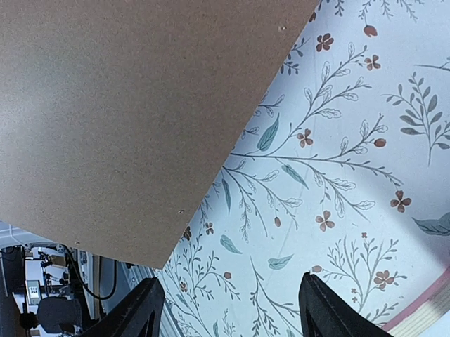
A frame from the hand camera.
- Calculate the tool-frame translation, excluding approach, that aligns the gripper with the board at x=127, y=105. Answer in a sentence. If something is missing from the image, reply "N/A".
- Before approaching the board at x=127, y=105, the arm must first move 67 millimetres to the left and 61 millimetres up.
